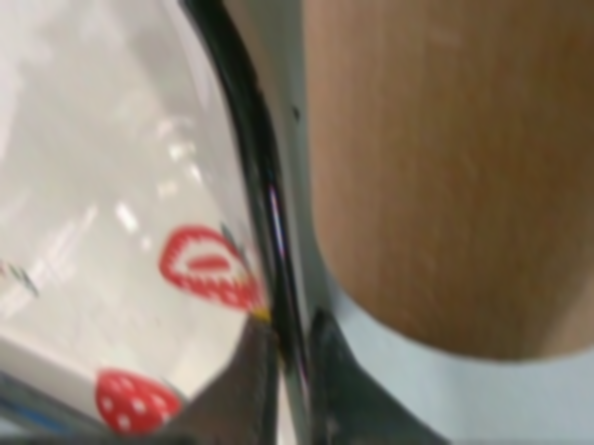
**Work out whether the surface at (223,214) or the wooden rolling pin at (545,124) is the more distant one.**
The surface at (223,214)

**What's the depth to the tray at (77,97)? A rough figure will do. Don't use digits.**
Thirteen centimetres

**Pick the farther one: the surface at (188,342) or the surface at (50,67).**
The surface at (188,342)

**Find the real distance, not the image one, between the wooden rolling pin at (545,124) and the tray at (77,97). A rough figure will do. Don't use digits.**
Eleven centimetres

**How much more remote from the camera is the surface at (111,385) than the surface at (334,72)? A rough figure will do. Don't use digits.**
Twenty-three centimetres

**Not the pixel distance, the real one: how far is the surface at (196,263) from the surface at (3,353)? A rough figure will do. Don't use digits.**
Twenty-four centimetres

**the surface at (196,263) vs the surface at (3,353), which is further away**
The surface at (3,353)

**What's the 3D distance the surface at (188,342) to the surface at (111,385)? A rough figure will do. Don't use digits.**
Ten centimetres

